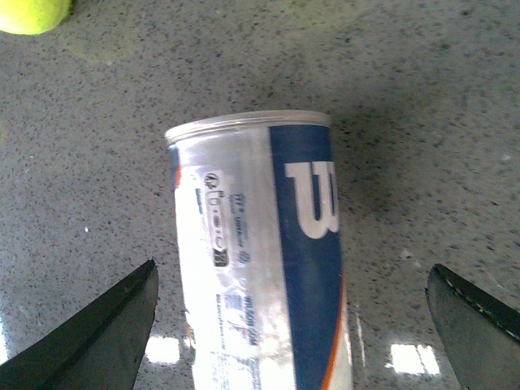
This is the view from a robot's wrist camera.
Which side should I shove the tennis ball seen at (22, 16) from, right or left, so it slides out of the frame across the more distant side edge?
left
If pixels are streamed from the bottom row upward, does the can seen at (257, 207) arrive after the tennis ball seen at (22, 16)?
no
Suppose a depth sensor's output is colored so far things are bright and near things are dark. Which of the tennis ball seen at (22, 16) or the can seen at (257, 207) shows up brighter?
the tennis ball
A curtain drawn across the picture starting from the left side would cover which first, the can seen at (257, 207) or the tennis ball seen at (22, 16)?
the tennis ball
